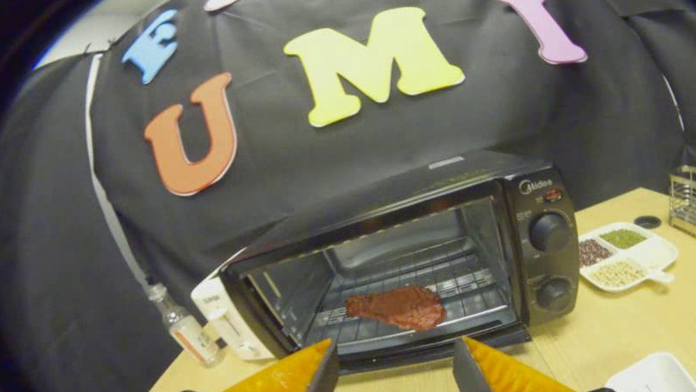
Prompt: 50 centimetres: is the meat seen at (396, 307) farther than that from the camera? Return a boolean.
Response: false

Prompt: 30 centimetres: is the surface at (387, 153) farther than that from the camera? Return a boolean.
Response: true

Prompt: 60 centimetres: is the black toaster oven seen at (409, 265) farther than that from the camera? Return a boolean.
Response: false

Prompt: 100 centimetres: is the surface at (557, 142) farther than that from the camera? Return a boolean.
Response: false

Prompt: 70 centimetres: is the surface at (315, 325) farther than that from the camera? Return a boolean.
Response: false

